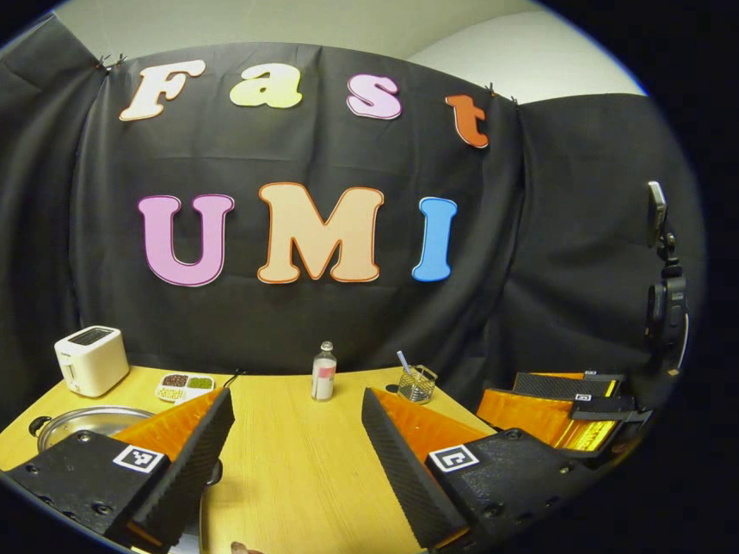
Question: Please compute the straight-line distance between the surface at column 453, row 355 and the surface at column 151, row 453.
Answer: About 98.7 cm

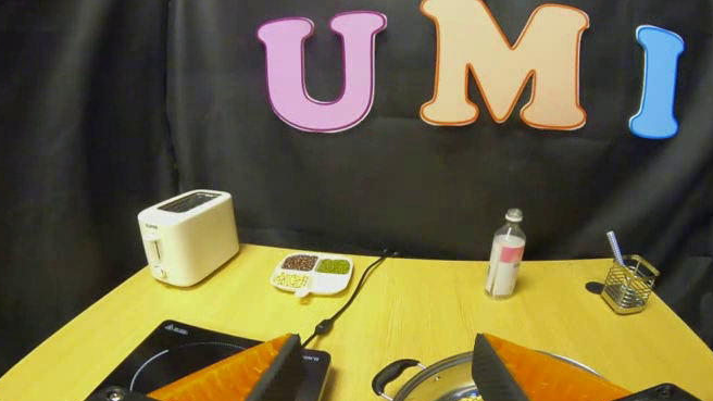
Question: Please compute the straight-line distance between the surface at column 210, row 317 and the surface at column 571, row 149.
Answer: About 77.6 cm

